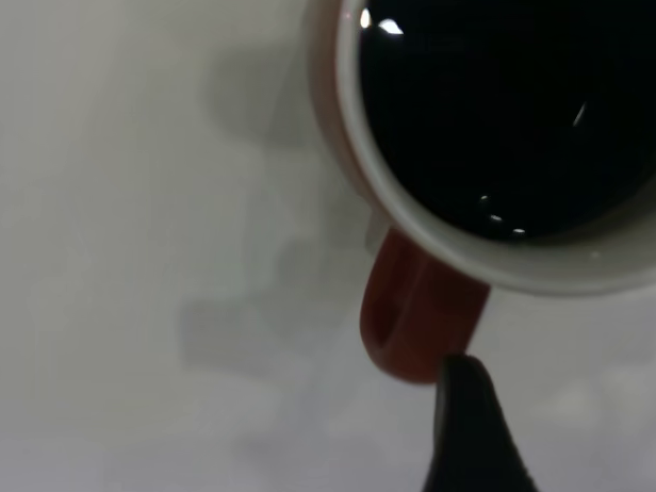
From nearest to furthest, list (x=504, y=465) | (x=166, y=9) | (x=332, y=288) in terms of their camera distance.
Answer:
(x=504, y=465), (x=166, y=9), (x=332, y=288)

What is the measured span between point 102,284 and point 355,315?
3.45 inches

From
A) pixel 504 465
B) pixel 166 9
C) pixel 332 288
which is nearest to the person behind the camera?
pixel 504 465

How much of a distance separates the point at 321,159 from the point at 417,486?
0.128 m

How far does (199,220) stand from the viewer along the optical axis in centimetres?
22.0

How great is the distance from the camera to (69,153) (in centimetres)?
21.5

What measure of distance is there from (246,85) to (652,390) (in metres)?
0.175

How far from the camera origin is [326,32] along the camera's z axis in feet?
0.659

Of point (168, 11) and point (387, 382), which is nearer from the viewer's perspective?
point (168, 11)

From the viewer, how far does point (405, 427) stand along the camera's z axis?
238 mm

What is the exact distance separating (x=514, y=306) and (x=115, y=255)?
13.8 cm

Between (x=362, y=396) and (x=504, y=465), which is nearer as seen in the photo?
(x=504, y=465)

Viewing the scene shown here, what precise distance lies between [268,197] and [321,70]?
44 mm

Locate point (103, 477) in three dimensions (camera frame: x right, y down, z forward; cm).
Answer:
(-8.4, 8.7, 24.7)

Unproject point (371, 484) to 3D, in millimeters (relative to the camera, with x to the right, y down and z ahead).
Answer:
(16, 89, 245)

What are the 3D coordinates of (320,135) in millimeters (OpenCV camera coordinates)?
(-3, -36, 212)

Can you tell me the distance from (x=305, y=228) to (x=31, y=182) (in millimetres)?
91

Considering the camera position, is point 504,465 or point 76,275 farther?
point 76,275

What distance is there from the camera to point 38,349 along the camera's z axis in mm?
234

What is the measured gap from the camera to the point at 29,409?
0.240 m

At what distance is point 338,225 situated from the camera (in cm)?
21.9

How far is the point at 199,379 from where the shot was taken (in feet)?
0.772

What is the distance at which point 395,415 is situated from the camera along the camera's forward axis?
237mm
